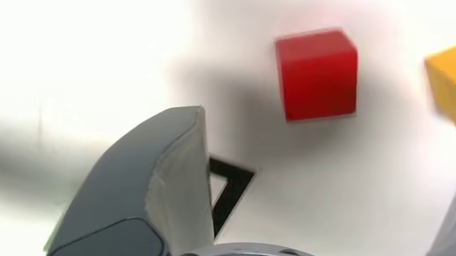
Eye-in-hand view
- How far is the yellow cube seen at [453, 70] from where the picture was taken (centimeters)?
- Approximately 19.3 cm.
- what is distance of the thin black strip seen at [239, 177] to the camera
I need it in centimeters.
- It's 27.9 cm away.
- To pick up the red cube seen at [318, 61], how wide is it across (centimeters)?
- Roughly 3.9 cm.
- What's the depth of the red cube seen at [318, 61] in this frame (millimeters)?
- Roughly 179 mm from the viewpoint.
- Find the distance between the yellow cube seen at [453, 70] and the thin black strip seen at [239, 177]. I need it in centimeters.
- I'd say 15.9 cm.
